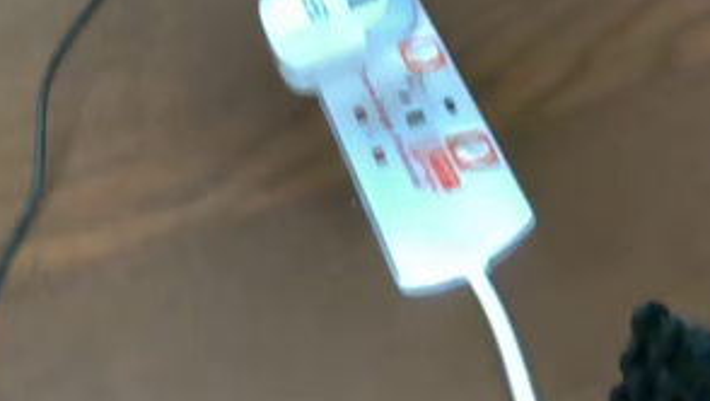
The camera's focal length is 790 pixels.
Give me the depth of the socket seen at (x=402, y=121).
14.7 in
How far back from the lens is the surface at (x=348, y=27)?
13.9 in
depth from camera for the surface at (x=409, y=385)
14.0 in
From the camera, how far is the surface at (x=573, y=358)?
14.2 in
